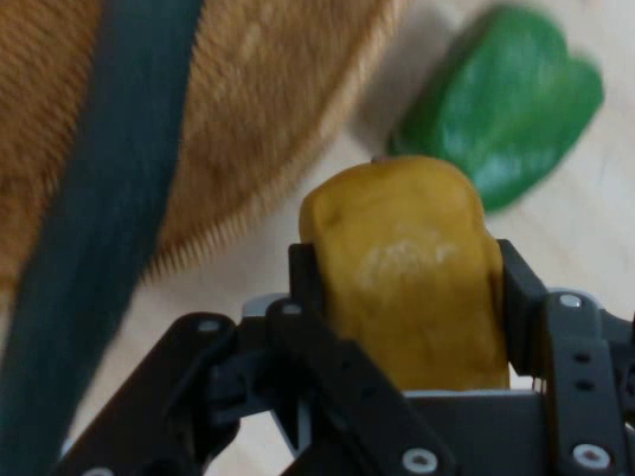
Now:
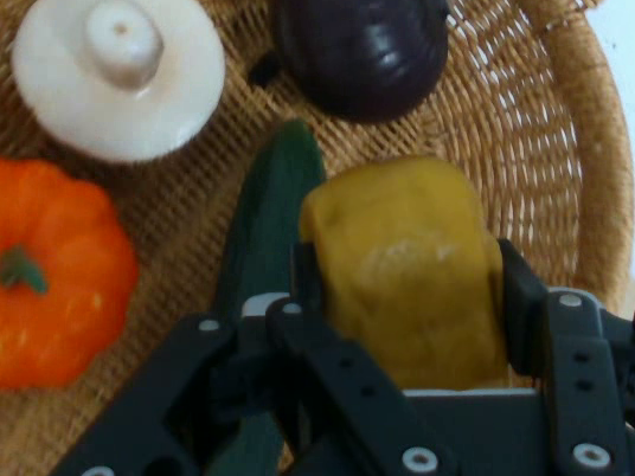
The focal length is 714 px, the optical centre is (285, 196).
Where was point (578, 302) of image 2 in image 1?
on the gripper
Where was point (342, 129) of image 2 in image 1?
out of view
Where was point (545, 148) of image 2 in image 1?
out of view
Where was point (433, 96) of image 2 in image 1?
out of view
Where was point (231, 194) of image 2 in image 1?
out of view
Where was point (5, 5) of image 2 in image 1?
out of view
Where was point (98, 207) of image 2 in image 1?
out of view
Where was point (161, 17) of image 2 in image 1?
out of view
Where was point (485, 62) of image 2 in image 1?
out of view
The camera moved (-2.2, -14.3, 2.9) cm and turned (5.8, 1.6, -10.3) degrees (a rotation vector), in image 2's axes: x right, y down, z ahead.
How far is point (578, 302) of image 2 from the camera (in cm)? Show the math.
Match in image 1: it moves with the camera, so can't triangulate
Depth ~ 14.4 cm
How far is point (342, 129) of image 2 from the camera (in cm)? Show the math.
Match in image 1: out of view, so can't triangulate
Depth ~ 32.4 cm
